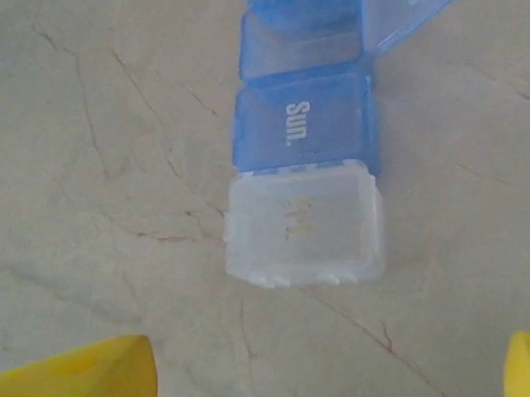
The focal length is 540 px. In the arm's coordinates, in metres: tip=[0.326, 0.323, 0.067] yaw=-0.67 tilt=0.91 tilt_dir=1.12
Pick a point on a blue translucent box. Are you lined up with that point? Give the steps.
Blue translucent box: pixel (311, 121)
Going straight down, the gripper lands at: (379, 375)
Offset right in the image ≈ -0.011 m
Offset up in the image ≈ 0.064 m
Image right, in the arm's axes = (cos(yaw), sin(yaw)) = (cos(-0.67), sin(-0.67)) = (0.784, -0.621)
Image up, in the arm's axes = (-sin(yaw), cos(yaw)) = (0.621, 0.784)
Move = offset right × image right + offset up × image up = -0.011 × (0.784, -0.621) + 0.064 × (0.621, 0.784) = (0.031, 0.057) m
Target = tip + move = (0.326, 0.323) + (0.031, 0.057) = (0.357, 0.380) m
Distance to move = √(0.031² + 0.057²) = 0.065 m
Lined up (within 0.02 m)? 0.065 ≥ 0.02, so no
